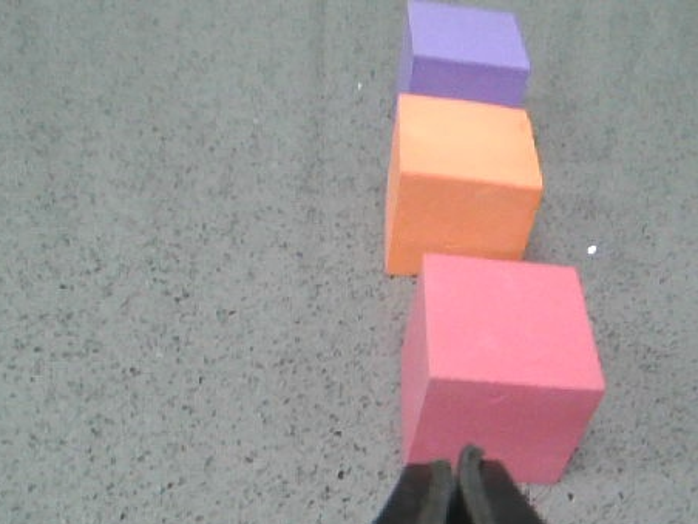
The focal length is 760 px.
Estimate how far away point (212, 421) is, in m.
0.284
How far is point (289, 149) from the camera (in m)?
0.406
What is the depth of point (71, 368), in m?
0.289
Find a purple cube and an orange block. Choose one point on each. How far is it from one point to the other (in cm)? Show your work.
Purple cube: pixel (462, 53), depth ~ 38.6 cm
Orange block: pixel (467, 181), depth ~ 31.5 cm
Gap in the image plane ~ 7.9 cm
Depth gap = 38.6 - 31.5 = 7.1 cm
Total distance = sqrt(gap in the image plane**2 + depth gap**2) = sqrt(7.9**2 + 7.1**2) = 10.6 cm
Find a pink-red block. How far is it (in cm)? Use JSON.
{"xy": [501, 356], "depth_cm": 24.9}
